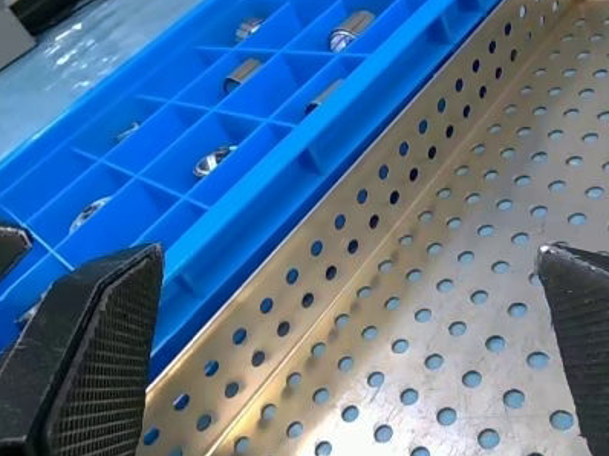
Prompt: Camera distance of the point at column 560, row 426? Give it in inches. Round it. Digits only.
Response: 7

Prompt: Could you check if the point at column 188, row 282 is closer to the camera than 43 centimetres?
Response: yes

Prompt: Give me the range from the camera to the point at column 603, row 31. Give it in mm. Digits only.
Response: 288

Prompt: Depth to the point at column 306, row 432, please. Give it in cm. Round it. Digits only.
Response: 21

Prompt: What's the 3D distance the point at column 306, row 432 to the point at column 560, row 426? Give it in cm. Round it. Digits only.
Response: 8

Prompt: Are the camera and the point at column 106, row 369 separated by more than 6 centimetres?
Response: yes

